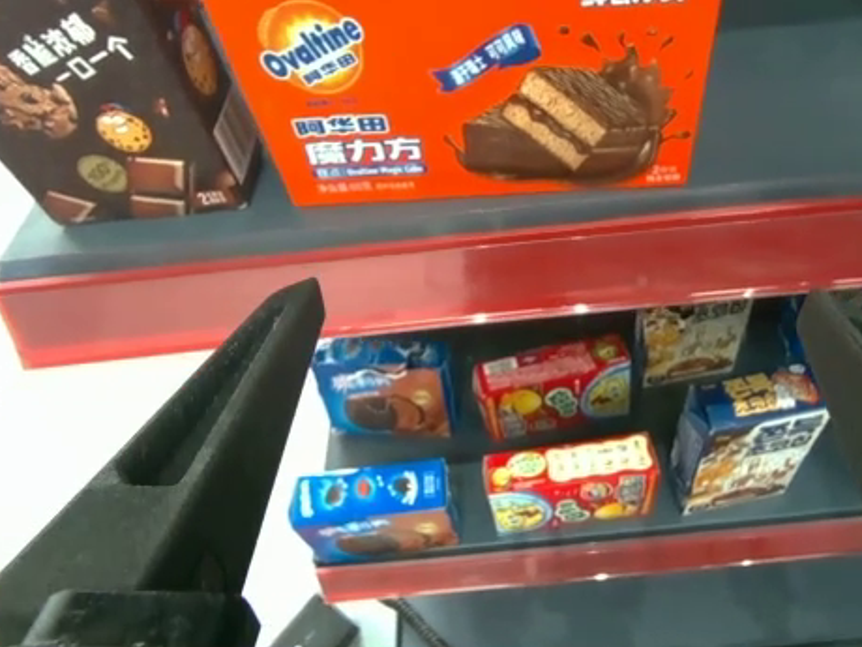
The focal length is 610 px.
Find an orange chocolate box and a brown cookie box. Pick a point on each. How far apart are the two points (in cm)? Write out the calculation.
Orange chocolate box: pixel (475, 90), depth ≈ 21.6 cm
Brown cookie box: pixel (92, 100), depth ≈ 21.7 cm
Offset in the image plane ≈ 13.8 cm
Depth offset = 21.7 − 21.6 = 0.1 cm
Total distance = √(offset in the image plane² + depth offset²) = √(13.8² + 0.1²) = 13.8 cm
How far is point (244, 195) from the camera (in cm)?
25.7
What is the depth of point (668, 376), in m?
0.617
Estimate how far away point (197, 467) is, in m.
0.080
